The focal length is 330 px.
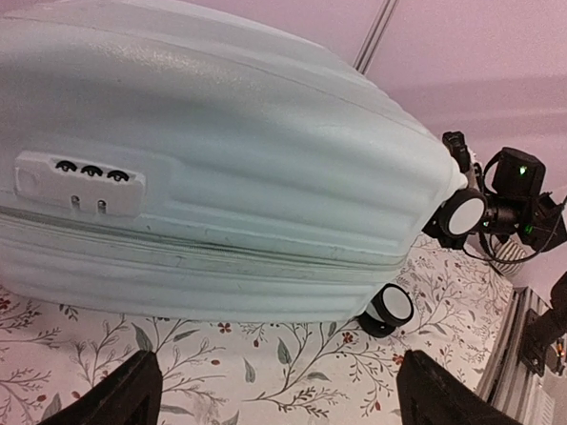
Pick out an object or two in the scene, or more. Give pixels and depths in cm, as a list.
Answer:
- combination lock [81,179]: 15.8 cm

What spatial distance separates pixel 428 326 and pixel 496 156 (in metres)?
0.26

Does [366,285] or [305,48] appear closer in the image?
[366,285]

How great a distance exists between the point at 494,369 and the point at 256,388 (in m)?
0.38

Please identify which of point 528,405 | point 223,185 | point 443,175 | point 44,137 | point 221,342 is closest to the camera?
point 44,137

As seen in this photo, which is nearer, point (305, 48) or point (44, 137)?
point (44, 137)

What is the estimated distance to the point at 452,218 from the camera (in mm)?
334

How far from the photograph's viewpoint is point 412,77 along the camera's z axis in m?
0.79

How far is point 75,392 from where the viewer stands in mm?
201

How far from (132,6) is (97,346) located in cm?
32.2

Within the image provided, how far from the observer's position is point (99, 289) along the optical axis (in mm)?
233

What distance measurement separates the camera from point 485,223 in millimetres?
385

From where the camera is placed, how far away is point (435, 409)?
6.8cm

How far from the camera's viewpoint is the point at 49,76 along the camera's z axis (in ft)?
0.42

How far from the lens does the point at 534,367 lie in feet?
1.35

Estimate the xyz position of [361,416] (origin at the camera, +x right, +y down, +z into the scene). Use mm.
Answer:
(80, 208, 280)

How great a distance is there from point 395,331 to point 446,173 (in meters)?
0.24

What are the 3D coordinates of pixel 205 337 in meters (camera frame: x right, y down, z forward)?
(-0.076, 0.123, 0.297)
